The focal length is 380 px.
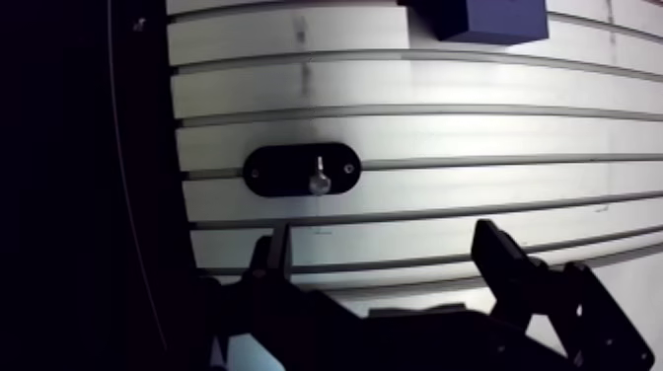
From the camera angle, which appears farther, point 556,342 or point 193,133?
point 556,342

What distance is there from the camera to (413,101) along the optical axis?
1.069 ft

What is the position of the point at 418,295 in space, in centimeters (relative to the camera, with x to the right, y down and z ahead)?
(10.2, 10.7, 36.1)

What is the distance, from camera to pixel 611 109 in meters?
0.322

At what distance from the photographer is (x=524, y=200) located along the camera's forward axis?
0.348 m

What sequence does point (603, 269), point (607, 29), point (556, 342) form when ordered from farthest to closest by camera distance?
point (556, 342)
point (603, 269)
point (607, 29)

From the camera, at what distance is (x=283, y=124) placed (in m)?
0.332

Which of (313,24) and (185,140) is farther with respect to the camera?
(185,140)

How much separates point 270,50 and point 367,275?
23.2 cm

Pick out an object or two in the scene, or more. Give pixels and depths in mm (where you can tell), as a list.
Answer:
- black oval holder (285, 170): 326 mm
- blue block (482, 14)

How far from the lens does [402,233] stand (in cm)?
35.7

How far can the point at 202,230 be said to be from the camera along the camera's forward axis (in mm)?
357

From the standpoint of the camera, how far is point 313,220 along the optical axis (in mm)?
358

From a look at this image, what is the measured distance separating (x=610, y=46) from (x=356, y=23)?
29.1 cm

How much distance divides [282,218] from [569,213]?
31.3cm

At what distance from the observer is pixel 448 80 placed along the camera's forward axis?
32.1 centimetres

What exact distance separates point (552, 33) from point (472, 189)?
0.613 feet

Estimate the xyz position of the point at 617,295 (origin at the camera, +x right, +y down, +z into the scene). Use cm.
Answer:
(40.0, 14.1, 37.2)
